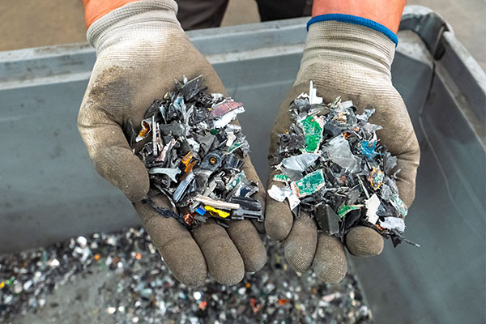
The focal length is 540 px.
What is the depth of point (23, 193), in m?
0.556
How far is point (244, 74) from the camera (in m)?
0.524
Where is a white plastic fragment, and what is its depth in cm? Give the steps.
Pixel: (300, 161)
Edges: (277, 167), (319, 155)
Size in pixels = √((319 - 277)² + (167 - 155)²) = 44 px
Real size ≈ 3.5 cm
Distance from the camera = focal length · real size / size in pixels = 540 · 3.5 / 44 = 43.0 cm
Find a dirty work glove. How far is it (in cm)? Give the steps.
Pixel: (367, 89)
Edges: (323, 279), (362, 26)
Size in pixels = √((362 - 323)² + (279 - 26)²) = 256 px
Real size ≈ 21.8 cm
Distance from the camera = focal length · real size / size in pixels = 540 · 21.8 / 256 = 46.0 cm
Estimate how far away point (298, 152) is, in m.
0.451
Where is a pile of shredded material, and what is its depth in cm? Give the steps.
Pixel: (338, 169)
Edges: (291, 103), (394, 245)
Size in pixels = √((394 - 291)² + (245 - 103)²) = 175 px
Real size ≈ 14.2 cm
Distance from the camera = focal length · real size / size in pixels = 540 · 14.2 / 175 = 43.8 cm
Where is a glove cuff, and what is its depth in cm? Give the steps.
Pixel: (348, 47)
Edges: (306, 40), (394, 54)
Size in pixels = √((394 - 306)² + (54 - 40)²) = 89 px
Real size ≈ 7.8 cm
Distance from the camera = focal length · real size / size in pixels = 540 · 7.8 / 89 = 47.3 cm
